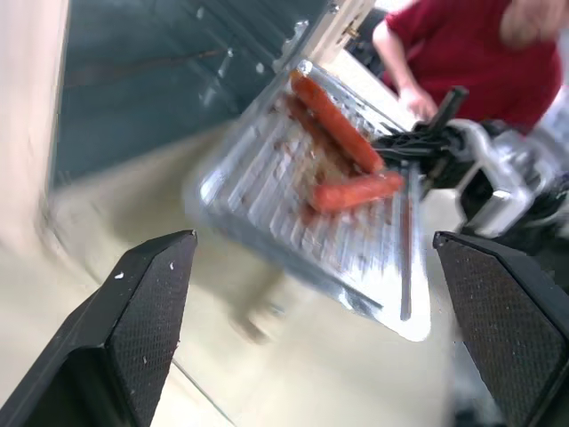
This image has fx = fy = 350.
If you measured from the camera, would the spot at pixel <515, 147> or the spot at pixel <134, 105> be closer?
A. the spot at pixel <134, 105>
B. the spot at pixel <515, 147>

A

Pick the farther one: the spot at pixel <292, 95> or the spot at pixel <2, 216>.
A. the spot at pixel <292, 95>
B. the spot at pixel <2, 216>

A

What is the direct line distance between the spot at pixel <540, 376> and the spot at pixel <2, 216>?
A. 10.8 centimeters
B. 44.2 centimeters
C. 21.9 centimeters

C

